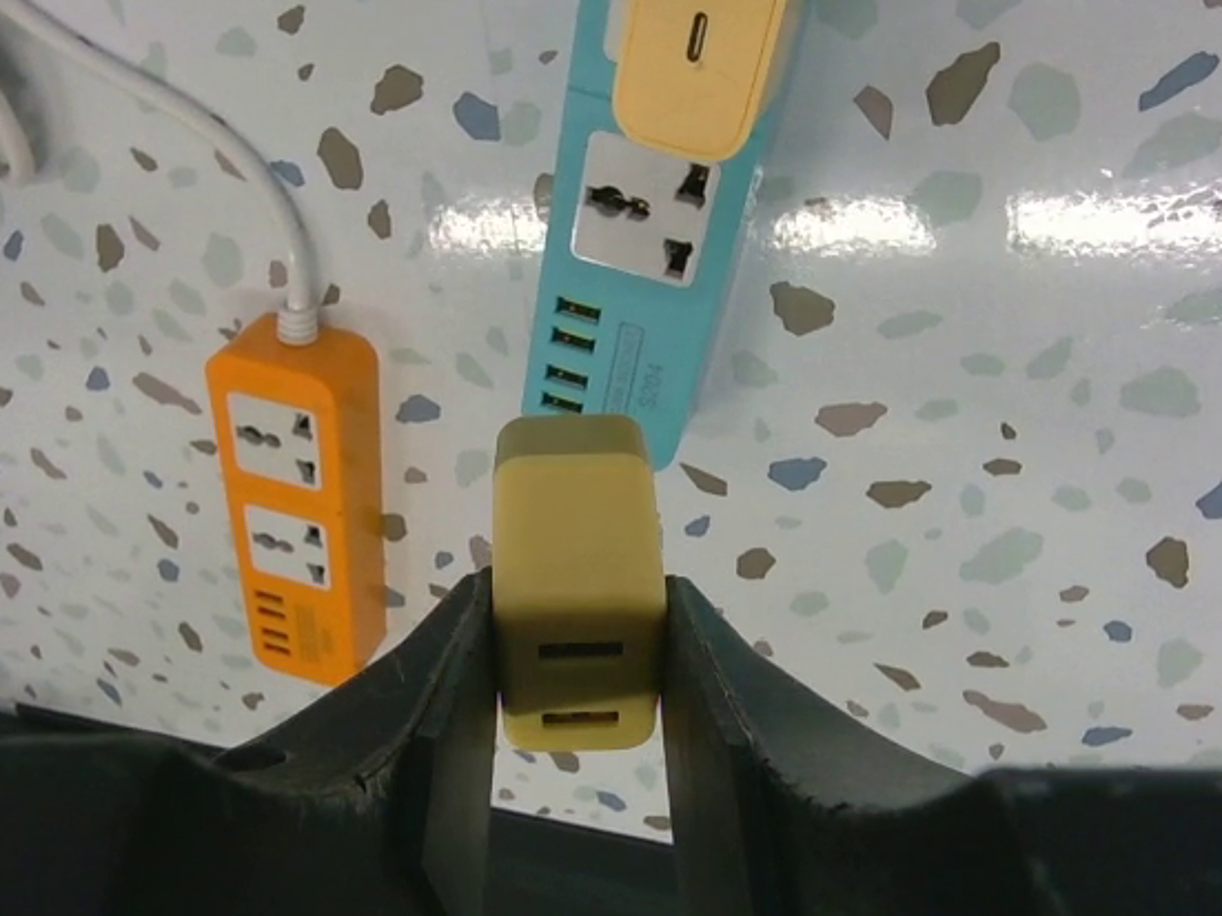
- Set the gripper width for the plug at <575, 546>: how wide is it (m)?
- 0.025 m
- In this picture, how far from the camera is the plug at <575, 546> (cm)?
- 13.2 cm
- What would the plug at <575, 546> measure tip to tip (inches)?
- 2.2 in
